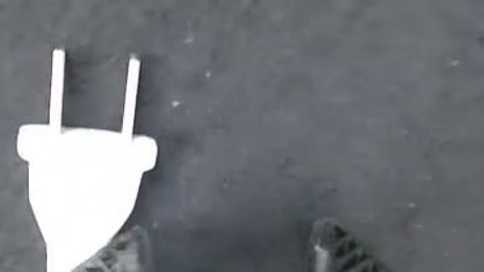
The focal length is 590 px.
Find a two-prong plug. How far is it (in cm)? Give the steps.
Location: (83, 171)
Edge pixels: (28, 172), (156, 145)
Size in pixels = √((156 - 28)² + (172 - 145)²) = 131 px
Actual size ≈ 2.4 cm
Depth = focal length · actual size / size in pixels = 590 · 2.4 / 131 = 10.8 cm
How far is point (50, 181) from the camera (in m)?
0.110
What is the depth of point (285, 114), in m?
0.113
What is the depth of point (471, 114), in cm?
11.6
